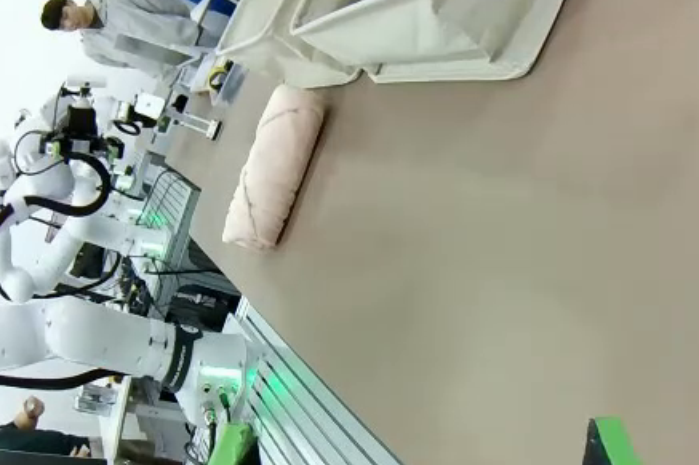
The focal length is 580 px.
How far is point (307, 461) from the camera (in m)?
0.826
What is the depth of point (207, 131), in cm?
204.9
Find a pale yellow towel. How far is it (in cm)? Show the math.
Location: (274, 168)
Endpoints: (245, 246), (303, 90)
Size in pixels = sqrt((303 - 245)^2 + (246 - 90)^2) = 166 px
Actual size ≈ 21.0 cm
Depth = focal length * actual size / size in pixels = 580 * 21.0 / 166 = 73.4 cm
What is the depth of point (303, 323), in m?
0.629
